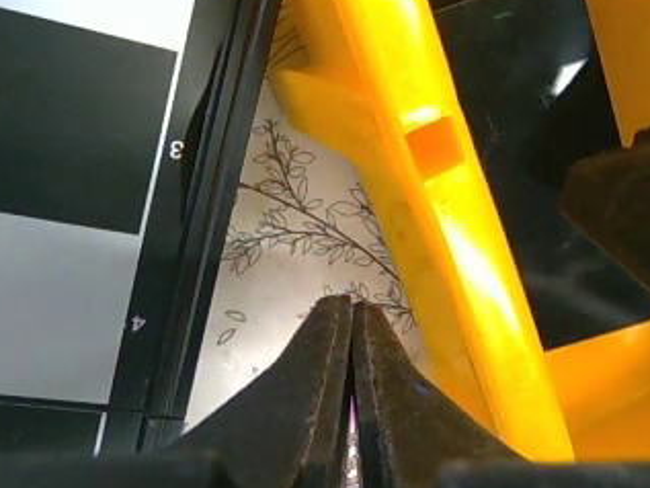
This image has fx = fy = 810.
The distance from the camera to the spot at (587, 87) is 7 in.
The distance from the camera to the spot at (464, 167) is 4 in.
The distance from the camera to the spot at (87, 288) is 6 in.
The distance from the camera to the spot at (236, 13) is 6 in.
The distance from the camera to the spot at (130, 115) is 6 in.
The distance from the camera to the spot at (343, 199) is 7 in.
